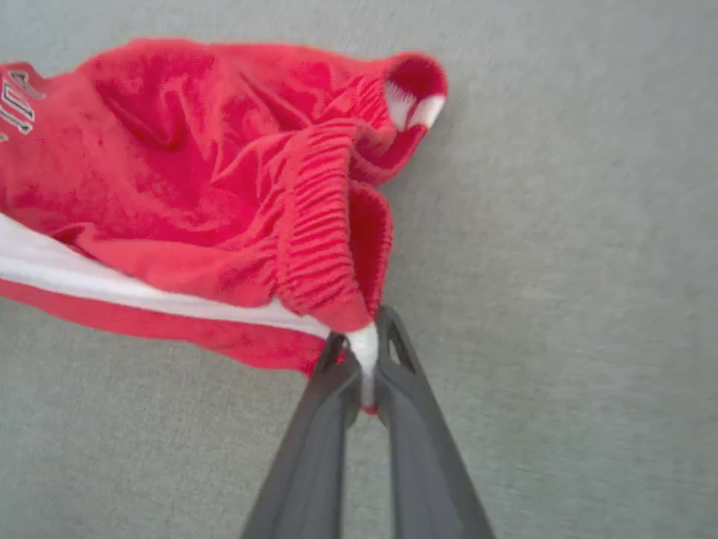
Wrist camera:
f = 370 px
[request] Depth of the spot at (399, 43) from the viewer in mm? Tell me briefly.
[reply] Somewhere near 203mm.
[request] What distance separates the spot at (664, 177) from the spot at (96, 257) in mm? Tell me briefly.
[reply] About 230mm, straight-line.
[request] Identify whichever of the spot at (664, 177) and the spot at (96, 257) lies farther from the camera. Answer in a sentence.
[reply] The spot at (664, 177) sits farther back.
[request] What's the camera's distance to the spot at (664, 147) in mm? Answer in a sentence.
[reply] The camera is 164mm from the spot at (664, 147).
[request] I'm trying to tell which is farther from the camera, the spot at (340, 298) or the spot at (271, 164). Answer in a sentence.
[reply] The spot at (271, 164) is the farther one.
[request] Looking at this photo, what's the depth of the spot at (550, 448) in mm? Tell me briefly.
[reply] About 137mm.
